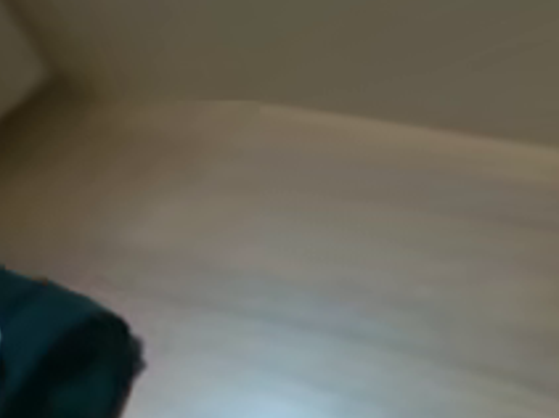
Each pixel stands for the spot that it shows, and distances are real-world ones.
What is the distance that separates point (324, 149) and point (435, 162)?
4.56 inches

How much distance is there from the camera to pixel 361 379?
592 millimetres

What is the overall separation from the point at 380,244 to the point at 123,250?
9.68 inches

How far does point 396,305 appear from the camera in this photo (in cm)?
63.2

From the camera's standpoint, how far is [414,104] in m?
0.76

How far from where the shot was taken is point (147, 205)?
83.6cm

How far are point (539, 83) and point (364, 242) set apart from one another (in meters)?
0.19

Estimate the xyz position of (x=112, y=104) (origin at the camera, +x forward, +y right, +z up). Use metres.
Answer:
(1.003, -0.180, 0.116)

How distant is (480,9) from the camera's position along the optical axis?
0.64m

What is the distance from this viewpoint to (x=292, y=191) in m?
0.78

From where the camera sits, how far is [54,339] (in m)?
0.65

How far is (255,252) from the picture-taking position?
0.73 meters

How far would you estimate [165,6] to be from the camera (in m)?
0.87

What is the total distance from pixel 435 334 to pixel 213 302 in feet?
0.64

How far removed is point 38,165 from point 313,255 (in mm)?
385

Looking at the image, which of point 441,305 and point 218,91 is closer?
point 441,305

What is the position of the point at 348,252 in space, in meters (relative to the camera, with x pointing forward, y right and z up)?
(0.691, 0.057, -0.035)

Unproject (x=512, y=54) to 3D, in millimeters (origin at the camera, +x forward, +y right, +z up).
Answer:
(652, 182, 121)

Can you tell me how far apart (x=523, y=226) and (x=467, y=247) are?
0.05 metres
